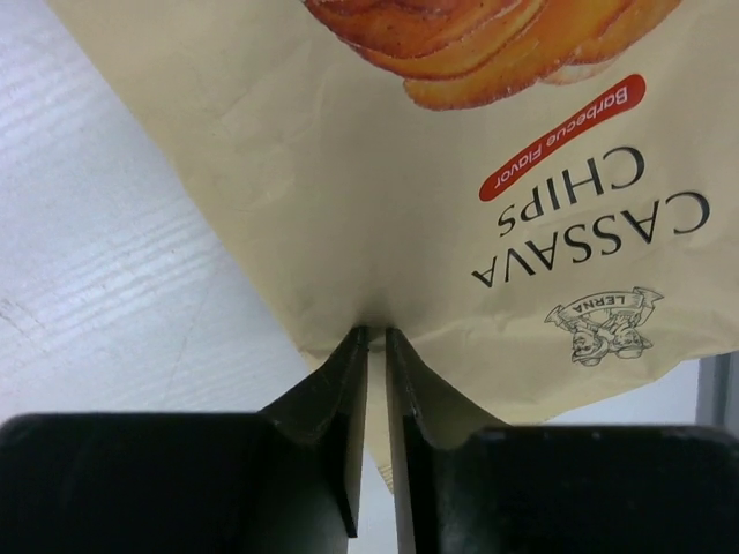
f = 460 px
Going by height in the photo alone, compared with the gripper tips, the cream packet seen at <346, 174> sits higher.
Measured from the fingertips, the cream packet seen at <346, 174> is 2.2 in away.
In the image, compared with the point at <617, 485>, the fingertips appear higher.
